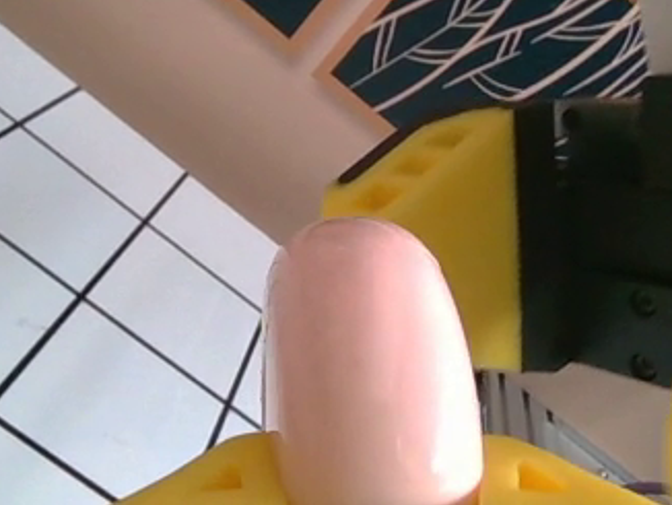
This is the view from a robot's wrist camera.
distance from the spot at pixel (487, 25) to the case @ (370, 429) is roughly 58.8 centimetres
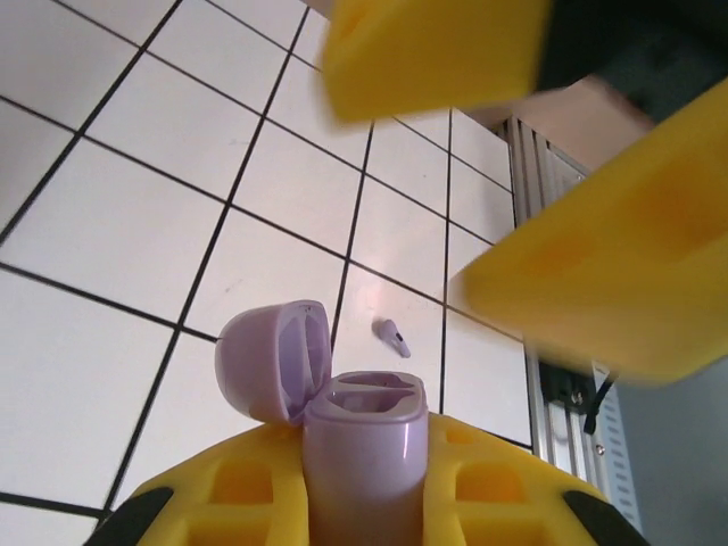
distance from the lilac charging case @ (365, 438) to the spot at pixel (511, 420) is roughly 35.4 centimetres
